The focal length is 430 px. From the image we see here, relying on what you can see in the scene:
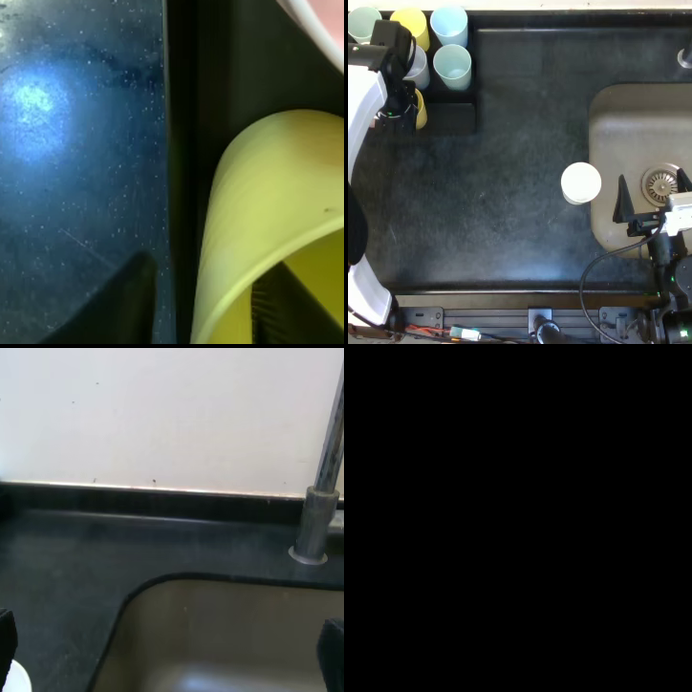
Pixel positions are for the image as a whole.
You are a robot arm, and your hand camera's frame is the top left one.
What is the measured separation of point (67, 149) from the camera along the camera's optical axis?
0.144 metres

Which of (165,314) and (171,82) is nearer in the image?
(171,82)

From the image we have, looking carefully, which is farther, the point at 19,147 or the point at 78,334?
the point at 19,147

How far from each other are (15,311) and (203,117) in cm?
10.2

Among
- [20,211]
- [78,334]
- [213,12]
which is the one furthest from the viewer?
[20,211]

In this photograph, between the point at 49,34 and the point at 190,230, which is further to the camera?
the point at 190,230

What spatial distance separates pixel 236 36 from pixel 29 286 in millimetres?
115

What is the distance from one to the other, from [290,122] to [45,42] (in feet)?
0.259

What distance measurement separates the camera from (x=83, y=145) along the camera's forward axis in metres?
0.144

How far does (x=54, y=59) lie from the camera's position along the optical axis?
133mm

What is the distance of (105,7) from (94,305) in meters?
0.090

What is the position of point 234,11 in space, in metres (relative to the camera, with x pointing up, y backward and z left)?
(0.049, -0.126, -0.019)

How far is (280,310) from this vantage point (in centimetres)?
7.7

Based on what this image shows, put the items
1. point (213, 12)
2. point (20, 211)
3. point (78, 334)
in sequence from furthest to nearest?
1. point (20, 211)
2. point (213, 12)
3. point (78, 334)

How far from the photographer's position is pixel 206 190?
0.147 metres

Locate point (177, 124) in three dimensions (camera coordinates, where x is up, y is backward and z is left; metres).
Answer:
(0.016, -0.137, -0.002)

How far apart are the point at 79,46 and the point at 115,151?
0.036 metres

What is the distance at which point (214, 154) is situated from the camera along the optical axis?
5.60 inches

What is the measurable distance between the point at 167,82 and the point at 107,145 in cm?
3.0

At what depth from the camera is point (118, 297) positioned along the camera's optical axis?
3.06 inches

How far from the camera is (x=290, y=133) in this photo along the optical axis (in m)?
0.116

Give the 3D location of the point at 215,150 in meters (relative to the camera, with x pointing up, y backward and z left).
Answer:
(0.007, -0.142, -0.015)

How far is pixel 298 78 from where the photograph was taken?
13.4 cm
